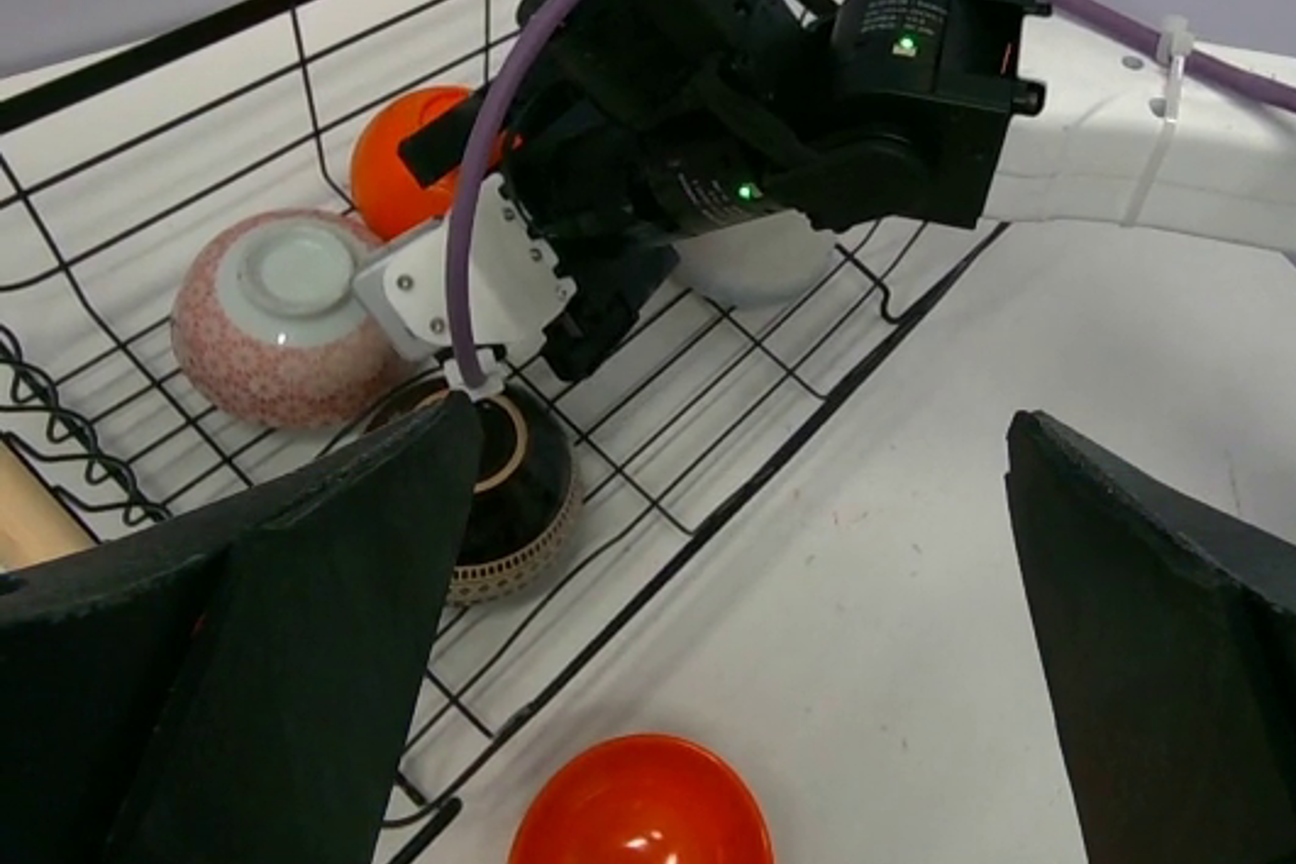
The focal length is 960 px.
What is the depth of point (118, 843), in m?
0.073
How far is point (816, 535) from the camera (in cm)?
54.6
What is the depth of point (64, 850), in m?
0.069
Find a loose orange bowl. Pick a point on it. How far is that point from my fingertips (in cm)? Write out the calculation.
Where the fingertips would meet: pixel (739, 427), depth ≈ 14.9 cm
Loose orange bowl: pixel (643, 818), depth ≈ 42.8 cm
Forward = object depth − fingertip depth = 42.8 − 14.9 = 27.9 cm
Right of the fingertips ≈ -5.5 cm
Down from the fingertips ≈ 21.0 cm
Straight-line distance = √(forward² + right² + down²) = √(27.9² + (-5.5)² + 21.0²) = 35.4 cm
